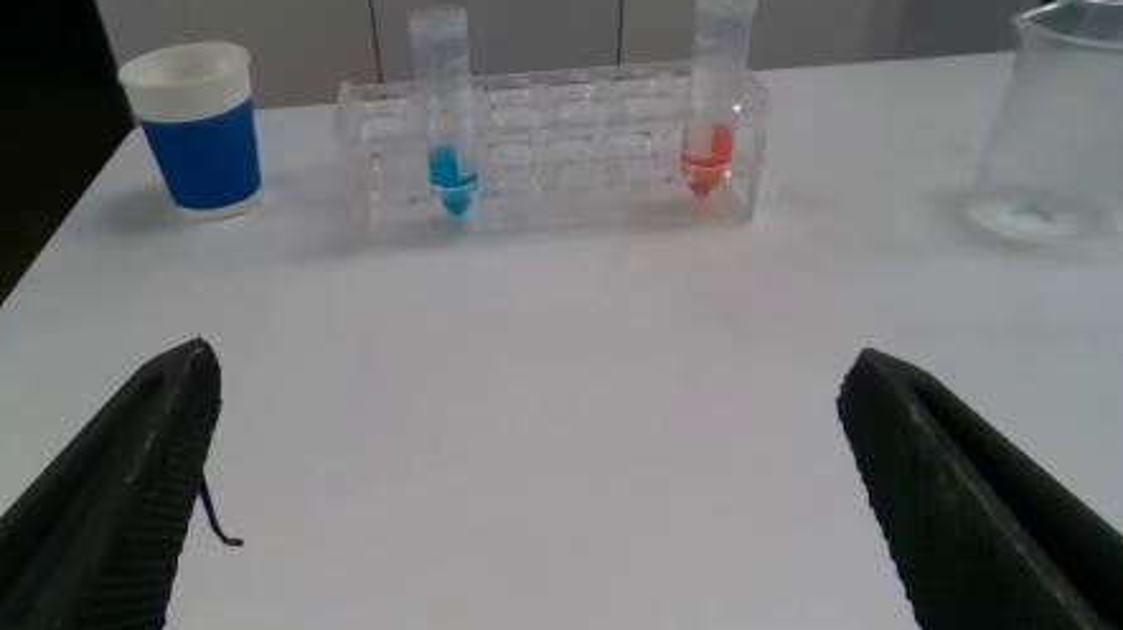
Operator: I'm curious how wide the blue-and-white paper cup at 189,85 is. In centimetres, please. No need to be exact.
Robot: 6 centimetres.
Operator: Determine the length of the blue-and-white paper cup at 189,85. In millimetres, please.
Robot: 106 millimetres.
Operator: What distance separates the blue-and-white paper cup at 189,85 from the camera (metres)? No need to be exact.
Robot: 0.47 metres.
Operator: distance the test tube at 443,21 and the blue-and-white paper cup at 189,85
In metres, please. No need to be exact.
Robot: 0.15 metres.
